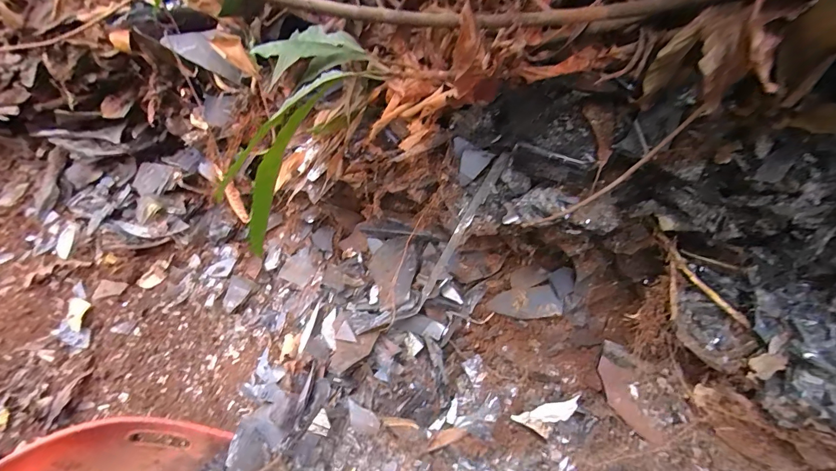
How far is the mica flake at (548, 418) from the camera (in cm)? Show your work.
Edge pixels: (511, 420), (580, 396)
Physical span ≈ 10.8 cm
Span in pixels = √((580 − 511)² + (420 − 396)²) = 73 px
Focal length ≈ 390 px
Distance = focal length × physical span ÷ span in pixels = 390 × 10.8 ÷ 73 = 57.7 cm
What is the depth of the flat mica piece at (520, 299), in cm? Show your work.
Edge pixels: (488, 309), (559, 299)
Physical span ≈ 12.8 cm
Span in pixels = √((559 − 488)² + (309 − 299)²) = 72 px
Distance = focal length × physical span ÷ span in pixels = 390 × 12.8 ÷ 72 = 69.3 cm
